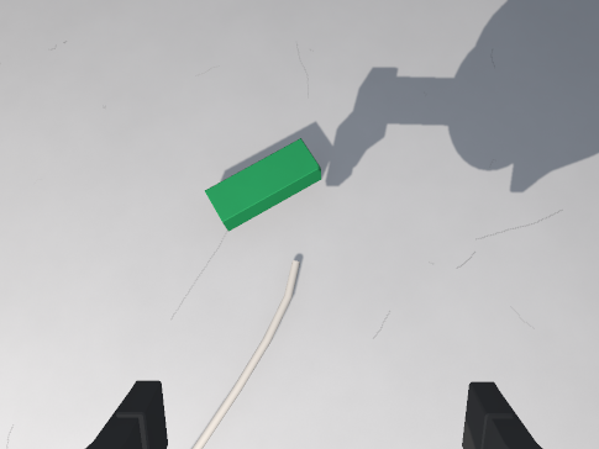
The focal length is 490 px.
How far away is the spot at pixel [84, 12] from the hand's fingertips in mm? Format: JSON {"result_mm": 358}
Would moving the gripper 250 mm in its pointing direction leave it still before the block at [264, 184]? Format: JSON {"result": false}
How far does the TCP still need to travel forward to reach the level of the spot at pixel [167, 399] in mm? Format: JSON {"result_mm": 106}
Hey, is the hand aimed at the spot at pixel [167, 399] to within about 50 mm? Format: JSON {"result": false}
